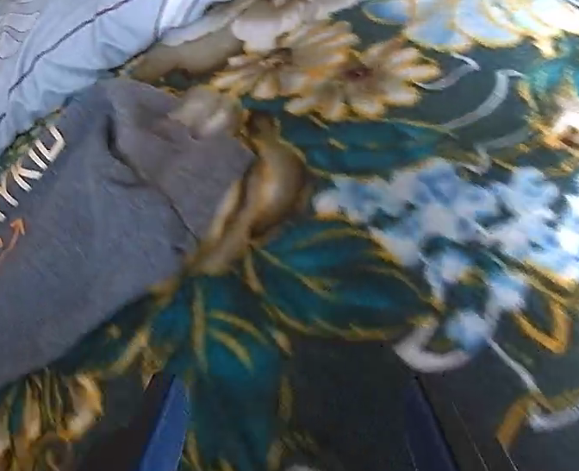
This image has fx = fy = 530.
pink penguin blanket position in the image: not in the image
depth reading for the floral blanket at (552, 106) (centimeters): 23
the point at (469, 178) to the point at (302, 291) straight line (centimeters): 9
